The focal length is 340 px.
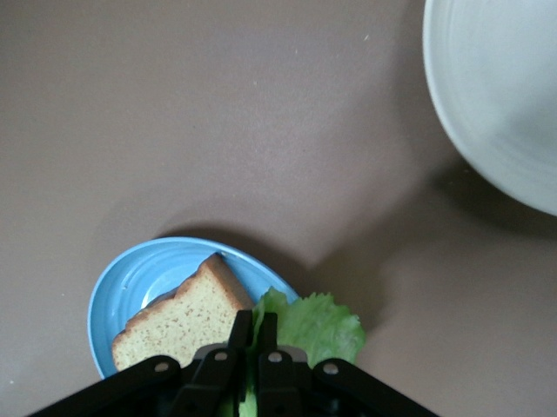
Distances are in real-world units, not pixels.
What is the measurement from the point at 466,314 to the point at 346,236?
3.67 inches

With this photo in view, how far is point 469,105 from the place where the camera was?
6.90 inches

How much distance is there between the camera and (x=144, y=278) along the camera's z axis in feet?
0.88

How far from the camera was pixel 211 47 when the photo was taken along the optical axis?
0.22 meters

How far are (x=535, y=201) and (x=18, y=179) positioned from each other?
14.80 inches

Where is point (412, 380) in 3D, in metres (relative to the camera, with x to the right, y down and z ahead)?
(0.096, 0.125, 0.244)

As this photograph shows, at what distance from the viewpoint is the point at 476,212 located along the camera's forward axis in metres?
0.20

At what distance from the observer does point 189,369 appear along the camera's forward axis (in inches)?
4.62

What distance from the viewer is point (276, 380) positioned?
0.10 meters

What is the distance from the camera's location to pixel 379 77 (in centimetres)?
19.6

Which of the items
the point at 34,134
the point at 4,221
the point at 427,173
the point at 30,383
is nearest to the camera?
the point at 427,173

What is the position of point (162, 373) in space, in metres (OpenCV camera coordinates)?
(-0.038, 0.052, 0.106)

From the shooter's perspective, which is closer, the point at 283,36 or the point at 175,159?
the point at 283,36

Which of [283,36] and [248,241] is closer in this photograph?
[283,36]

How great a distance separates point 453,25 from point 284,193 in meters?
0.13

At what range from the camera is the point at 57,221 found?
290 mm

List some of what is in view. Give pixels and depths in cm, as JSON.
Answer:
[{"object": "blue plate", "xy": [130, 277], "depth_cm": 26.7}, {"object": "ruffled green lettuce leaf", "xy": [317, 326], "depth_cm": 18.5}, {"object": "beige-white plate", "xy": [497, 95], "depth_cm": 17.6}]

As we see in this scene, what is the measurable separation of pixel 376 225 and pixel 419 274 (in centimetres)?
4.4
